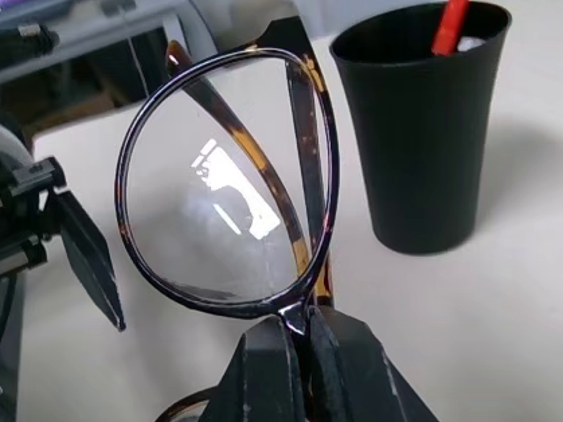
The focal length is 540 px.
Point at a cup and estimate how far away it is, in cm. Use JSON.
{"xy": [425, 214], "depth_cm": 28.7}
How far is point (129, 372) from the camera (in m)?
0.284
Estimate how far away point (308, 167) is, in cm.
11.6
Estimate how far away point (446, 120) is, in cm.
24.7
